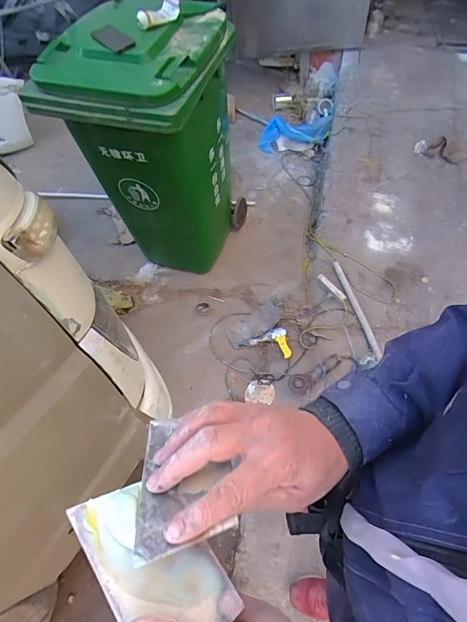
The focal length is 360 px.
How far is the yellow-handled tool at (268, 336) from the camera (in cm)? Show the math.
Opposite edges: (239, 343), (291, 357)
Physical size across the line of sight: about 25.2 cm
Size in the image = sqrt((291 - 239)^2 + (357 - 343)^2) = 54 px
Depth = focal length * physical size / size in the image = 360 * 25.2 / 54 = 168.0 cm
